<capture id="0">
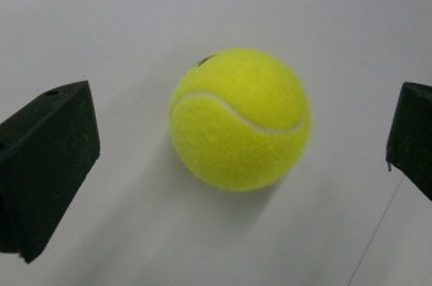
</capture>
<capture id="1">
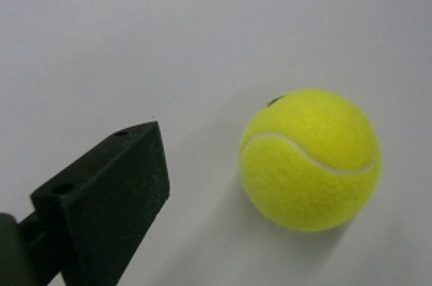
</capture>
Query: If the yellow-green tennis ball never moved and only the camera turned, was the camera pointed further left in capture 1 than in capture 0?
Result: yes
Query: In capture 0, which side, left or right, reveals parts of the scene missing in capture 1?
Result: right
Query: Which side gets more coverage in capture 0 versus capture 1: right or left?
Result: right
